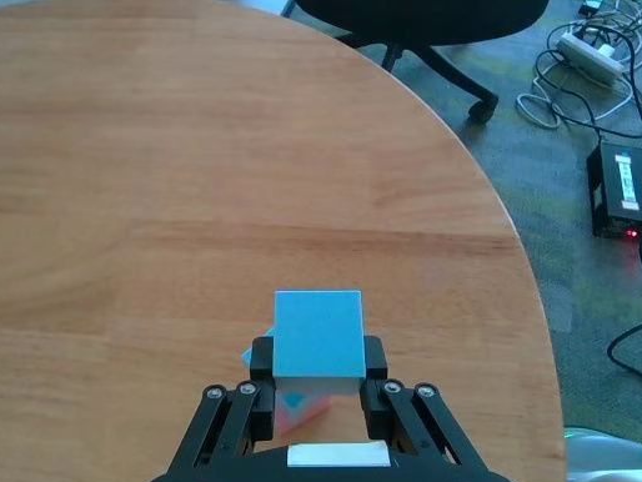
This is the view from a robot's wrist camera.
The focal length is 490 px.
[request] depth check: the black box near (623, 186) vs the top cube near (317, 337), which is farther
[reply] the black box
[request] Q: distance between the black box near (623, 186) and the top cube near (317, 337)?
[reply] 124.6 centimeters
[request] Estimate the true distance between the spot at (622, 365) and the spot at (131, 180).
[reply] 108.0 centimeters
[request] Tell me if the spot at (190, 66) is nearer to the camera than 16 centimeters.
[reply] no
